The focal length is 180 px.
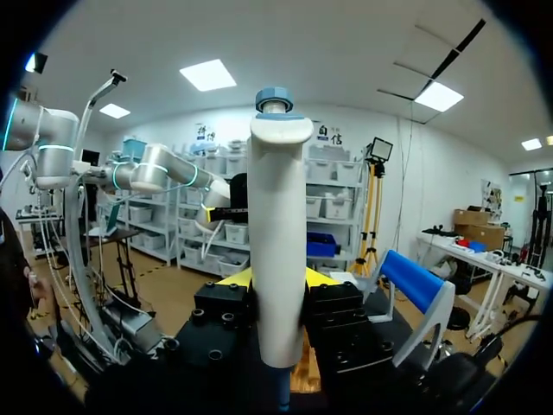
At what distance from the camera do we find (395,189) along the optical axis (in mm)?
2332

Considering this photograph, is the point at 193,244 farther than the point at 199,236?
Yes

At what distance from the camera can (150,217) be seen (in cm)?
273.3

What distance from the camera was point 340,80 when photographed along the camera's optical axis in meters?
1.805

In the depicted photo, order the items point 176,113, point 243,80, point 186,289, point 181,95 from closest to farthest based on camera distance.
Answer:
point 186,289, point 243,80, point 181,95, point 176,113

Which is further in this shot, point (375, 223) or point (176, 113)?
point (176, 113)

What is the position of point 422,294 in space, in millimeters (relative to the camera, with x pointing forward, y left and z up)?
(232, -271, -175)

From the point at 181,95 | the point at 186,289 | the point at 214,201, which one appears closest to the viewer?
the point at 214,201

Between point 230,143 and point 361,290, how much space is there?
208.8 centimetres

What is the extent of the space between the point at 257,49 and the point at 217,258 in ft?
8.012

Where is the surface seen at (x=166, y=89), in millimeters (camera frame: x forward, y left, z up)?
(1942, 1706, 1685)

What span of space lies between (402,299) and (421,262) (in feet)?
3.172

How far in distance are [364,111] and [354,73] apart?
92.0 centimetres

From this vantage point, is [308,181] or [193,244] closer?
[308,181]

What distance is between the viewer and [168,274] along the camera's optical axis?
200.0 centimetres

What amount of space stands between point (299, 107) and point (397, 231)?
241.2 cm

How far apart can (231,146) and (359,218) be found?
1744 millimetres

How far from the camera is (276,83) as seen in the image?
2.039 meters

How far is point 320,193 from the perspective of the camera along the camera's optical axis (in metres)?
2.329

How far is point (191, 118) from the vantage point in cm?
279.2

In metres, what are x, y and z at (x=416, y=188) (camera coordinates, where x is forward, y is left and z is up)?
(2.293, -2.164, 0.223)

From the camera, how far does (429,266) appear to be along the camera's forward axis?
2.187m

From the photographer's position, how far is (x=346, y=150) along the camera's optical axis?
7.990ft
